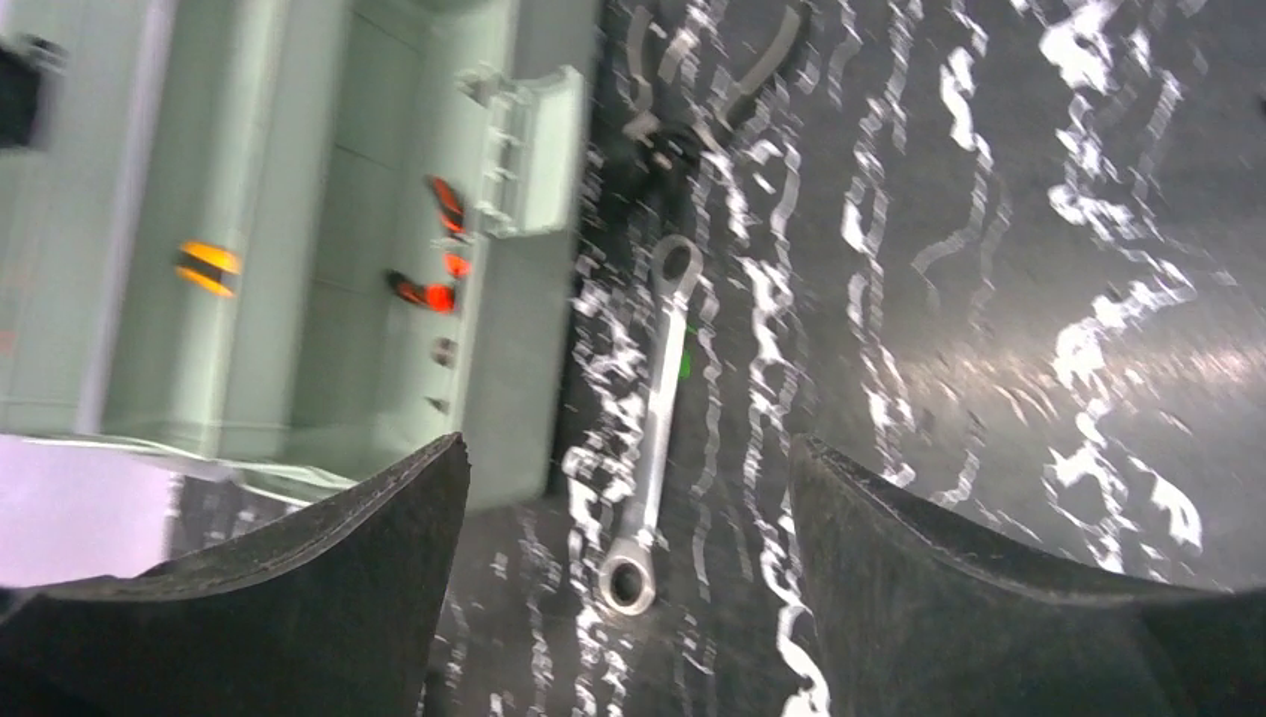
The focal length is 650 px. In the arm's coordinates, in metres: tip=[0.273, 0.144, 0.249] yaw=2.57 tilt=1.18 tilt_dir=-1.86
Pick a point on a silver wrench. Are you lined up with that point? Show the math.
Silver wrench: at (626, 574)
Where the gripper would land if it went straight down: (860, 476)
Error right in the image ≈ -0.146 m
Error up in the image ≈ -0.054 m
Image right, in the arm's axes = (cos(yaw), sin(yaw)) = (cos(2.57), sin(2.57)) = (-0.841, 0.541)
Image up, in the arm's axes = (-sin(yaw), cos(yaw)) = (-0.541, -0.841)
Move = error right × image right + error up × image up = -0.146 × (-0.841, 0.541) + (-0.054) × (-0.541, -0.841) = (0.152, -0.034) m
Target = tip + move = (0.273, 0.144) + (0.152, -0.034) = (0.425, 0.110) m
Length of the move = √(0.152² + (-0.034)²) = 0.156 m
Lined up (within 0.02 m)? 0.156 ≥ 0.02, so no
